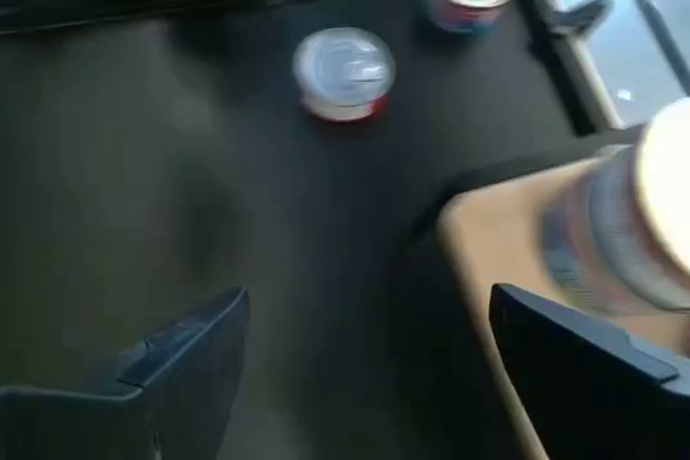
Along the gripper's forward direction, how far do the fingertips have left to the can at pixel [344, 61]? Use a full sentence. The approach depth from the fingertips to the can at pixel [344, 61] is about 31.8 centimeters.
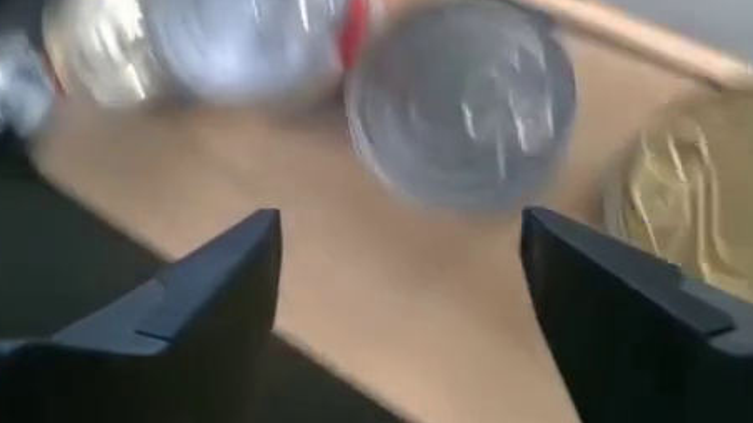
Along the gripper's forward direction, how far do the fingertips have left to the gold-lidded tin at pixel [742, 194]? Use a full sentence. The approach depth from the fingertips to the gold-lidded tin at pixel [742, 194] is about 6.2 centimeters.
